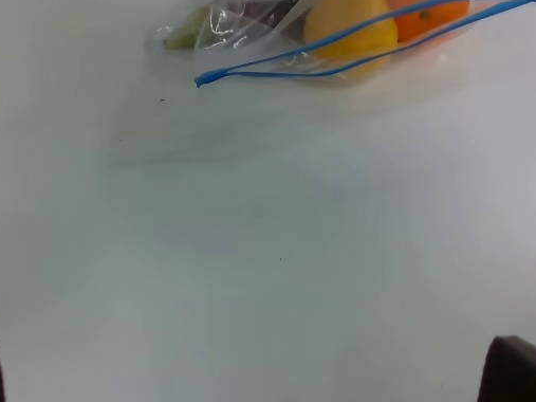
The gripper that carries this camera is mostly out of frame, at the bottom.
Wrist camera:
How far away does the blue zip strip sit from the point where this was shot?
50.5 centimetres from the camera.
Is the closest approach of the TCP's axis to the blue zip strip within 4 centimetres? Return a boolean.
true
